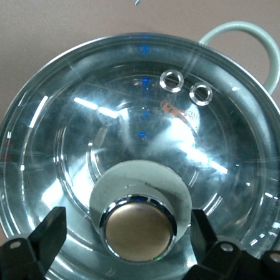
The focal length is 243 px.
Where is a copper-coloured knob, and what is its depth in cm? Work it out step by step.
Pixel: (139, 225)
Edge pixels: (115, 209), (160, 254)
Span in pixels = √((160 - 115)² + (254 - 209)²) = 64 px
Real span ≈ 3.7 cm
Depth = focal length · real span / span in pixels = 243 · 3.7 / 64 = 14.0 cm
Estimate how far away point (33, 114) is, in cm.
18.7
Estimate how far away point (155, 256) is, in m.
0.14
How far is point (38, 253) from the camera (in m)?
0.11
